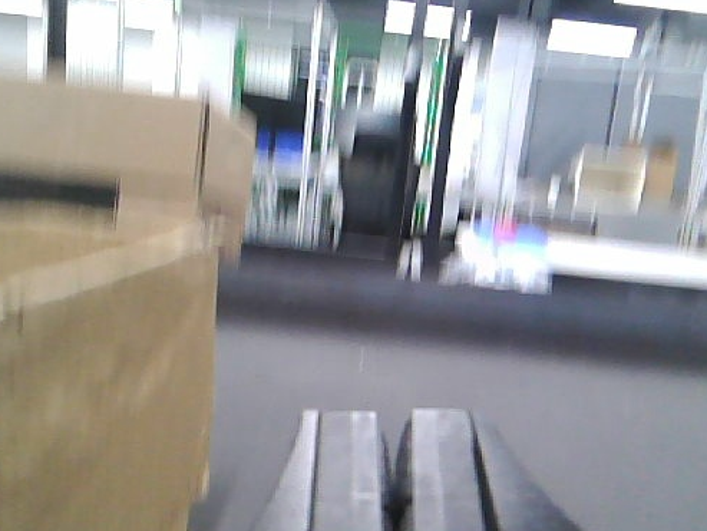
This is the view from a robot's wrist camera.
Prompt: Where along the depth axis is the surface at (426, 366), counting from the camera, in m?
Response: 0.85 metres.

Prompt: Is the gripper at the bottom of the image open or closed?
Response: The gripper appears closed or very nearly closed.

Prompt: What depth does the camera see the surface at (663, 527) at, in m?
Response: 0.50 metres.

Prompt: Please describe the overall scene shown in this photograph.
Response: The photograph is a blurred view over a grey surface, with a gripper's jaws at the bottom and brown cardboard on the left. The background shows a bright indoor space with upright metal posts, overhead lights, and assorted items, including further boxes on the right.

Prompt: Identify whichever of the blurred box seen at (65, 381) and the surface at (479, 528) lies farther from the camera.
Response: The blurred box seen at (65, 381).

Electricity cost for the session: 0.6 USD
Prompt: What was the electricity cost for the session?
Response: The electricity cost for the session was 0.6 USD.

